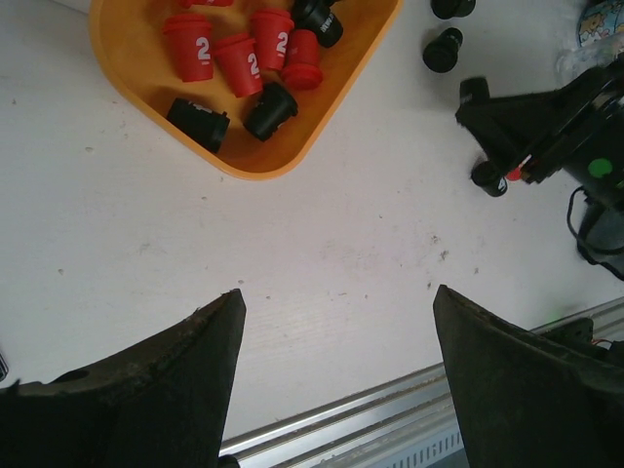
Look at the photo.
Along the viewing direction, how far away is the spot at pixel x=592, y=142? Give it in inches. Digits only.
11.4

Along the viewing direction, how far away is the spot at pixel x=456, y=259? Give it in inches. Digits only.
18.9

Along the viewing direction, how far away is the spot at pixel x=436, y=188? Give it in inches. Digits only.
17.7

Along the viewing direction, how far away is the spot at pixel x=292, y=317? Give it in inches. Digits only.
14.9

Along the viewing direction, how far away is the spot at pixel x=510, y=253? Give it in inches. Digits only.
20.8

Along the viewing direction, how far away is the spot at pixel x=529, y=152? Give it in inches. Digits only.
12.4

